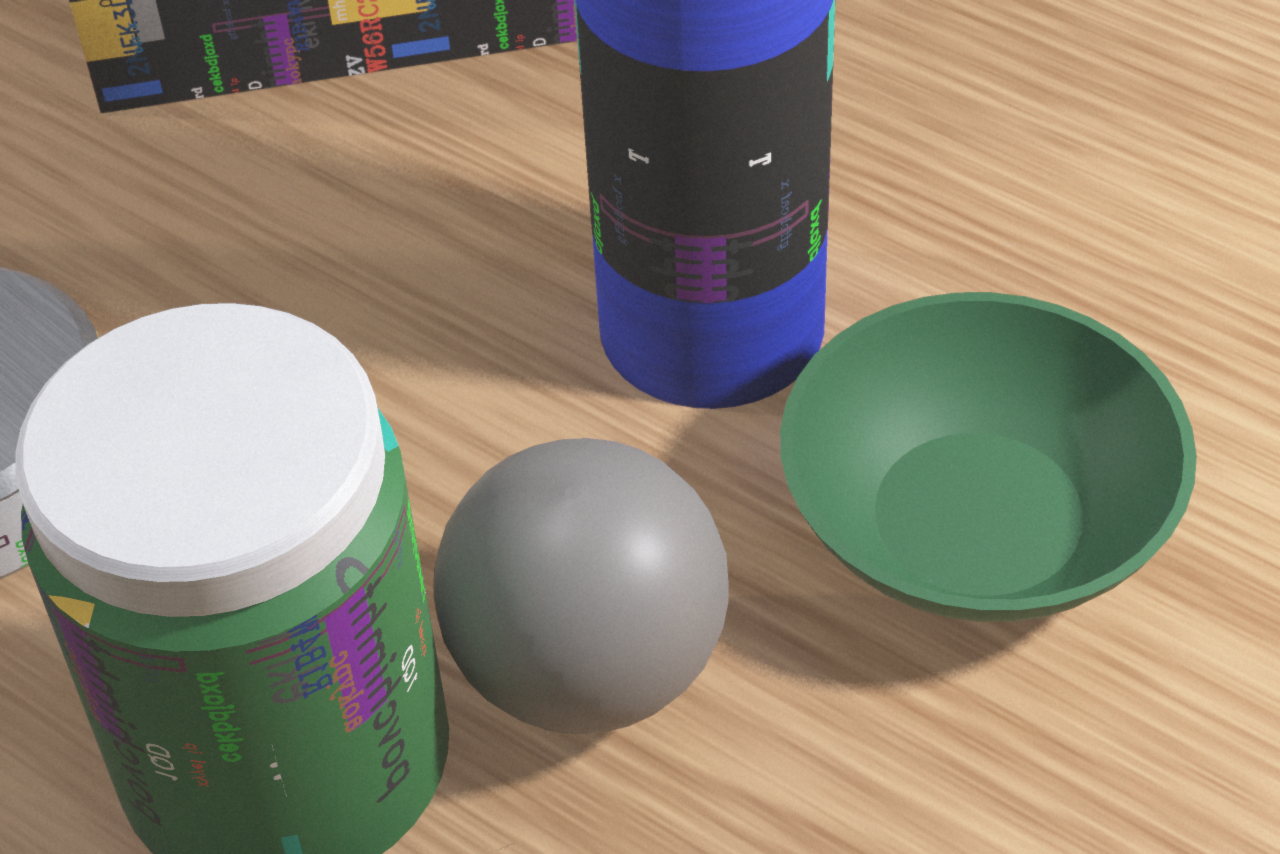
**Question:** How far away does the ball @ (581, 585) sit from the point where this was shot?
**Answer:** 513 millimetres

**Question:** Between the jar @ (236, 584) and the spot at pixel (1273, 790), which is further from where the shot was taken?
**Answer:** The spot at pixel (1273, 790)

**Question:** what is distance of the bowl @ (987, 455) to the camera
**Answer:** 604 millimetres

**Question:** What distance separates the spot at pixel (1229, 631) from the camera?
**Answer:** 572 millimetres

**Question:** Can you tell how far the spot at pixel (391, 402) is from the camera?
**Answer:** 628 millimetres

